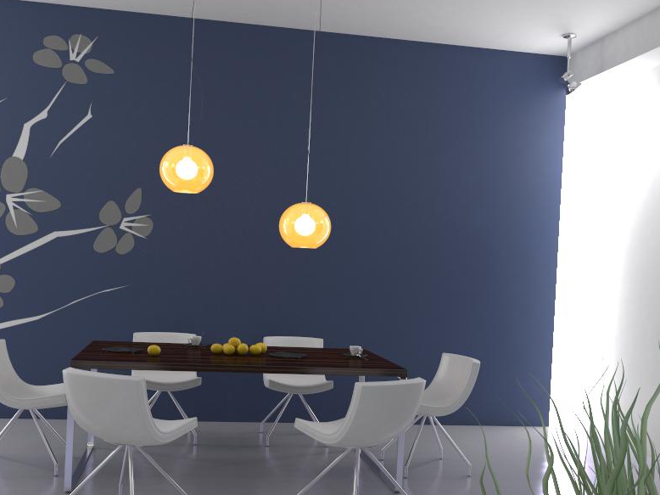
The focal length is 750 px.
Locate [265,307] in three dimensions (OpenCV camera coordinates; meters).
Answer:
(-0.57, 0.53, 6.64)

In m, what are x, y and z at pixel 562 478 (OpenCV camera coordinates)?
(1.64, 1.62, 5.28)

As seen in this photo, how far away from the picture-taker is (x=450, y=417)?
6948 millimetres

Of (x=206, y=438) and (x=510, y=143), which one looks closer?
(x=206, y=438)

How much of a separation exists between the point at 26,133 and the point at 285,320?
2705mm

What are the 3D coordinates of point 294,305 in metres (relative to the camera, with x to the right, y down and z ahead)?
(-0.31, 0.51, 6.69)

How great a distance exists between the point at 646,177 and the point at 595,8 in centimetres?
146

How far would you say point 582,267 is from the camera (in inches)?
288

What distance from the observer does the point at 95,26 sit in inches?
252

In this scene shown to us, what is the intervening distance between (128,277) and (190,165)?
1.93 metres

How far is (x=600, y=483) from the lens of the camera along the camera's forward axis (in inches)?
20.0

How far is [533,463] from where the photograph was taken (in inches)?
224

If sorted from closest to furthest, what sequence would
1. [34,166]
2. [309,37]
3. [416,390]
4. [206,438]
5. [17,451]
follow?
[416,390] → [17,451] → [206,438] → [34,166] → [309,37]

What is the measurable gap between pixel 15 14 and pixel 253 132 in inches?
86.2

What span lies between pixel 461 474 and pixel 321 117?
10.8 feet

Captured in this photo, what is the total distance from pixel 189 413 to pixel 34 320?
1.54 m

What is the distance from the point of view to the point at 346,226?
6.79 m

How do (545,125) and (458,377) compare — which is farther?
(545,125)

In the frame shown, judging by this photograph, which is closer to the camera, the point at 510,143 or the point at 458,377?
the point at 458,377

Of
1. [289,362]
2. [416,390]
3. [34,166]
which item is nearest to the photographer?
[416,390]

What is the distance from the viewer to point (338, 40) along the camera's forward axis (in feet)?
22.3

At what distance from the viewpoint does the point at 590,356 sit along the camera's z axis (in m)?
7.05

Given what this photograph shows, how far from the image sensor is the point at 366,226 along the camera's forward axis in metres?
6.83
